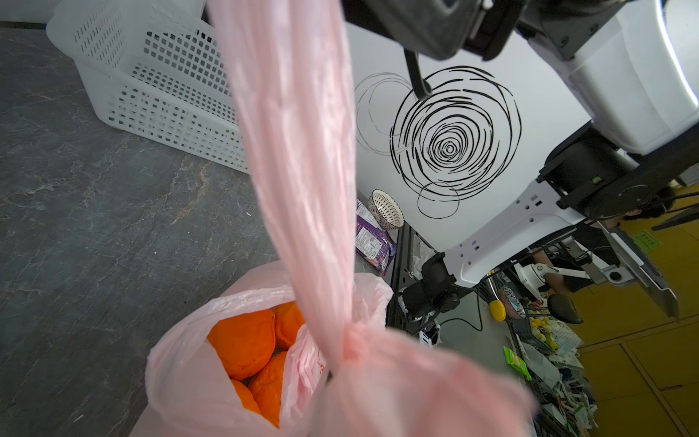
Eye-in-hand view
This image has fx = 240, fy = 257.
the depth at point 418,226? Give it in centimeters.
About 79.8 centimeters.
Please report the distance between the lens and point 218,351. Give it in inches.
About 9.2 inches from the camera.
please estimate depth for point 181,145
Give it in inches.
It's about 14.9 inches away.
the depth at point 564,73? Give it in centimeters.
Approximately 19.4 centimeters.
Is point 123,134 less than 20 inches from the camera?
yes
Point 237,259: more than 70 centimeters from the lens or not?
no
